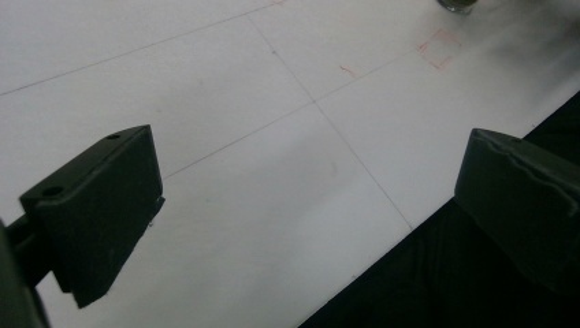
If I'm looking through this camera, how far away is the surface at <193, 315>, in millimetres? 147 mm
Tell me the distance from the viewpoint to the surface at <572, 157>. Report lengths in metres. 0.233 m
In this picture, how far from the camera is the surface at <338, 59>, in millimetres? 231 mm
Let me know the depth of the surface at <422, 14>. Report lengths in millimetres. 271 mm
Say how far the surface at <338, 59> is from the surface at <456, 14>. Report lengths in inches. 5.7 in
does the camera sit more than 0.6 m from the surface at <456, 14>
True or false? false
